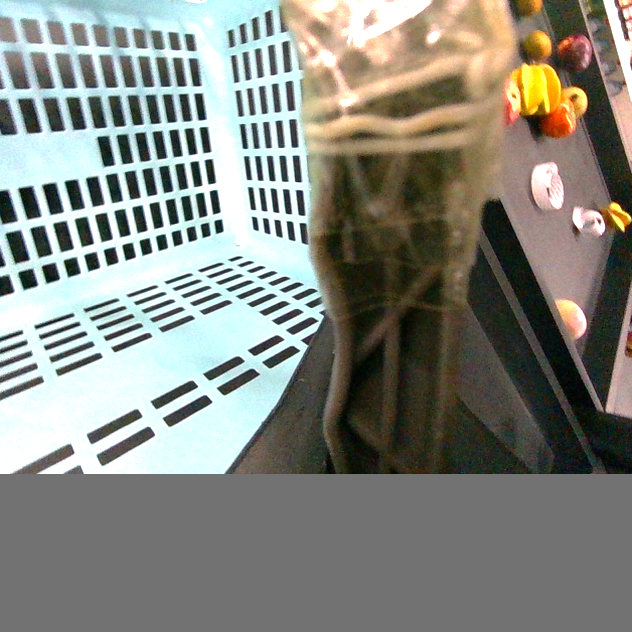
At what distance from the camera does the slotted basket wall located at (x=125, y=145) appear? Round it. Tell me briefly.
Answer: Estimated at 30 centimeters.
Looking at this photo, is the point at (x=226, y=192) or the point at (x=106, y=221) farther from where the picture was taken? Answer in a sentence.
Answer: The point at (x=226, y=192), it's more distant.
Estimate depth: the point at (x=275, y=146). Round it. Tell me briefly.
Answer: Depth: 31 centimeters.
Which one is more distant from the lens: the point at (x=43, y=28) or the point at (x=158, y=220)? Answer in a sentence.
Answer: The point at (x=158, y=220), it's more distant.
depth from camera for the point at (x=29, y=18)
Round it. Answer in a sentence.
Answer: The camera is 25 centimeters from the point at (x=29, y=18).
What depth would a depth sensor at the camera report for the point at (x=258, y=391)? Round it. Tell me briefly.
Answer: 21 centimeters from the camera.
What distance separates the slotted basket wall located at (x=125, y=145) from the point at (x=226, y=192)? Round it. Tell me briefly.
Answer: Looks like 9 centimeters.
